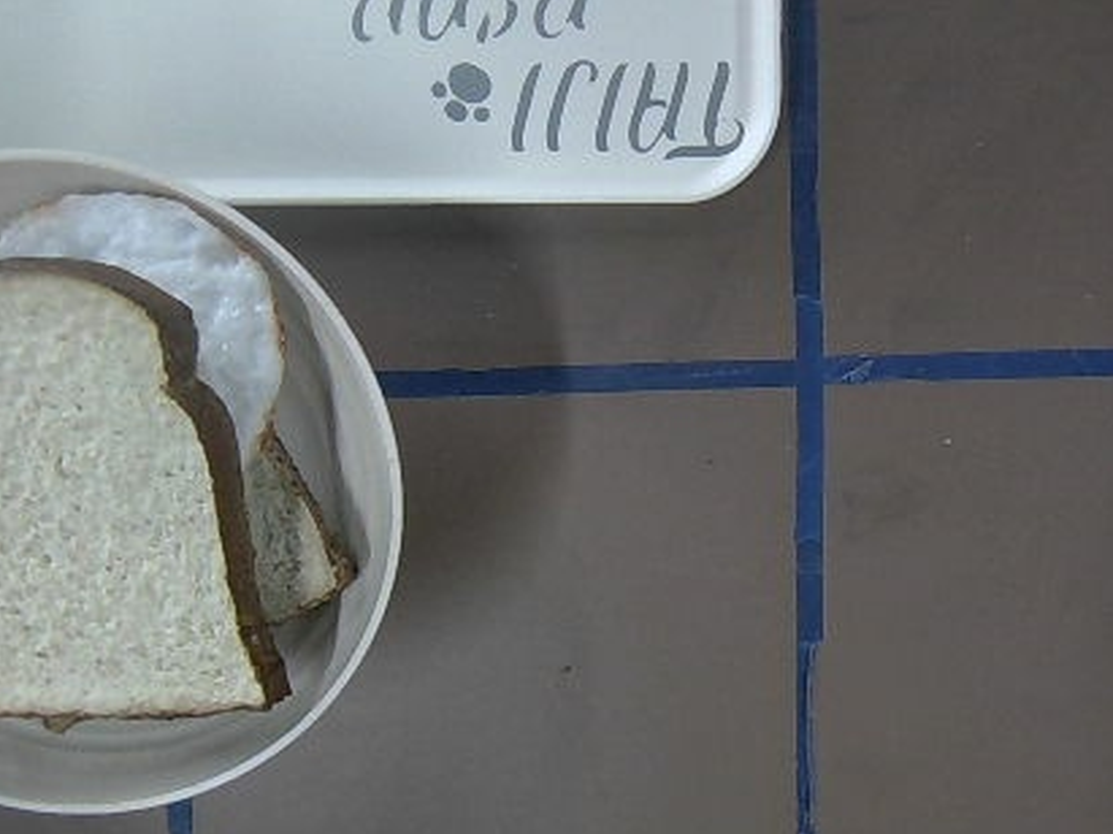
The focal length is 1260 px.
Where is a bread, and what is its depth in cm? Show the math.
Location: (58, 450)
Edge pixels: (21, 261), (112, 715)
Apparent size = √((112 − 21)² + (715 − 261)²) = 463 px
True size ≈ 12.9 cm
Depth = focal length × true size / apparent size = 1260 × 12.9 / 463 = 35.1 cm
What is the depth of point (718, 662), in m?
0.478
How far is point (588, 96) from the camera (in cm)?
43.4
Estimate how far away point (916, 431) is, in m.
0.461
